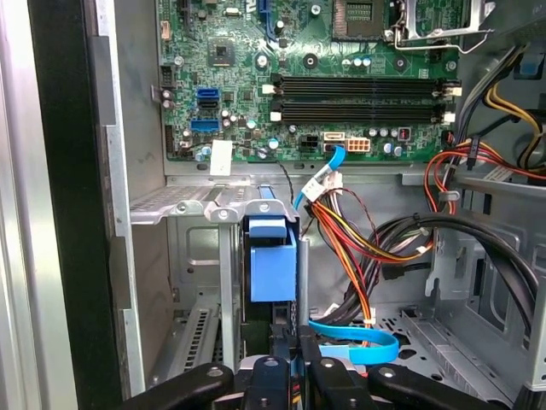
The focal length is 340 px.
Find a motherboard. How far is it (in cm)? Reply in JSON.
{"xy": [287, 79], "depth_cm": 27.0}
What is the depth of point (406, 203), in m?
0.314
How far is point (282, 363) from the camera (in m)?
0.111
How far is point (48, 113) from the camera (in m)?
0.123
